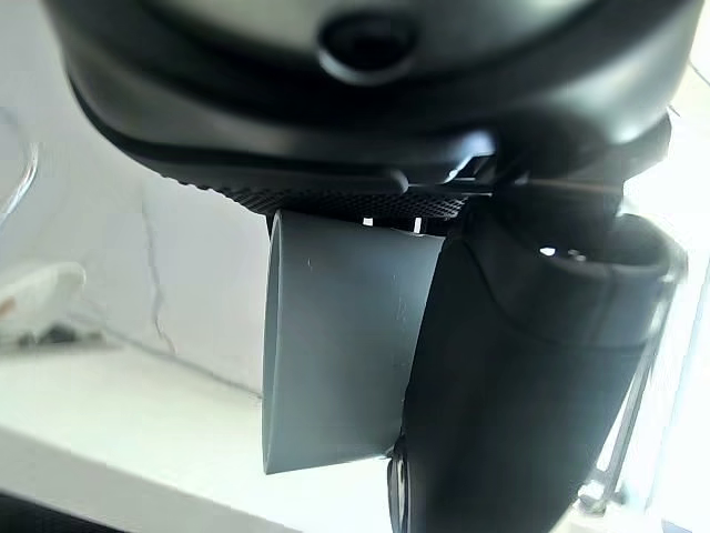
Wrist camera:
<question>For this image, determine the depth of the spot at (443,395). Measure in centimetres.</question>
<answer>7.2 centimetres.</answer>
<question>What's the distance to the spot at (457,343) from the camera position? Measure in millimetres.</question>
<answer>68 millimetres.</answer>
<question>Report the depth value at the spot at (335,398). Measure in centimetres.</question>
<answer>8.9 centimetres.</answer>
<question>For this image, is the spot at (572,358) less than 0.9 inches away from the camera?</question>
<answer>Nope.</answer>
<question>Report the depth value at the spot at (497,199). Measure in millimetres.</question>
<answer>60 millimetres.</answer>
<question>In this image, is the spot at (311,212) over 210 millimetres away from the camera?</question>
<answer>Nope.</answer>
